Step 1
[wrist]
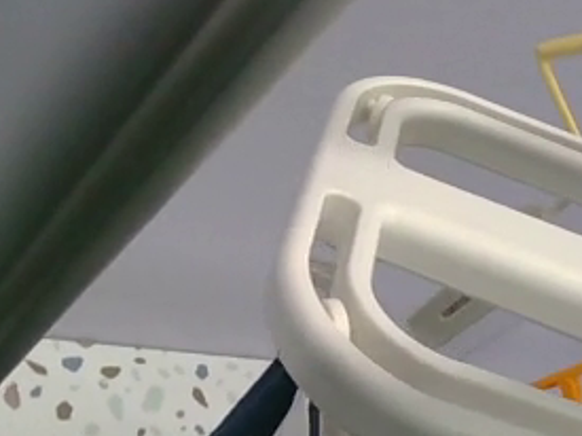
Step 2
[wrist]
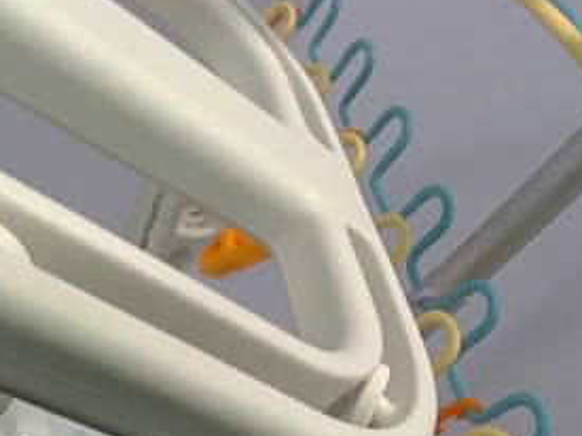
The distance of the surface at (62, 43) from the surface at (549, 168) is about 28.6 cm.
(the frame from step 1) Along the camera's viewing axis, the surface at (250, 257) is 61.5 cm out.
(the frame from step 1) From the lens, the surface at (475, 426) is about 12.9 cm away.
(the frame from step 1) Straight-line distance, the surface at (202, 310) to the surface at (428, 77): 26.3 cm.
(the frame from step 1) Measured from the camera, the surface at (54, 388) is 58.7 cm away.
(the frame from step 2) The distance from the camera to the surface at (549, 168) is 35.0 cm.
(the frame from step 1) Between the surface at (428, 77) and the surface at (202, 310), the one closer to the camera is the surface at (428, 77).
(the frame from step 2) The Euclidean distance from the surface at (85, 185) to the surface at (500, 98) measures 32.8 cm.
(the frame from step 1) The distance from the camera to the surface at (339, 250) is 15.9 cm.
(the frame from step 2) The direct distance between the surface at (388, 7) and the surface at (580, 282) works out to 24.4 cm.
